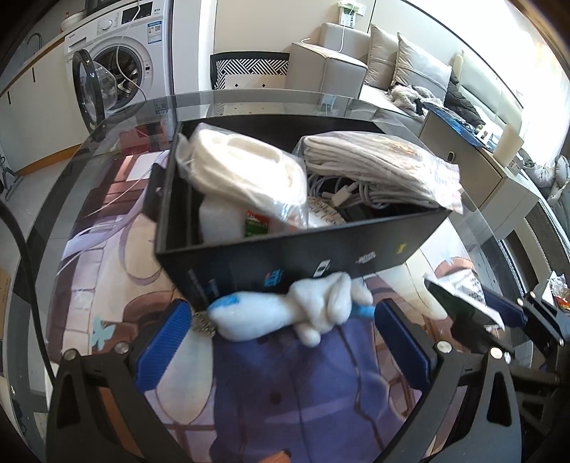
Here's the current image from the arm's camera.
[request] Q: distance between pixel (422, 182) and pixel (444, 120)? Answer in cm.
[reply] ~75.7 cm
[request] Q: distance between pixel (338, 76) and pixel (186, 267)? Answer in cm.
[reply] ~89.9 cm
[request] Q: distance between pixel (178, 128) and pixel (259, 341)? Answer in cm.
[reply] ~15.5 cm
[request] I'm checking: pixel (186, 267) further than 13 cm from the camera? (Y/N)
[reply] N
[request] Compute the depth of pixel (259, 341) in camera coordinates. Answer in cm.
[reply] ~12.7 cm
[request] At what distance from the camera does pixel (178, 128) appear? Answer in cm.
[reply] ~12.9 cm
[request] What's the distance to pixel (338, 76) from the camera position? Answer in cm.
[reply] ~66.6 cm
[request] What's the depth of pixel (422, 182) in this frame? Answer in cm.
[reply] ~9.7 cm
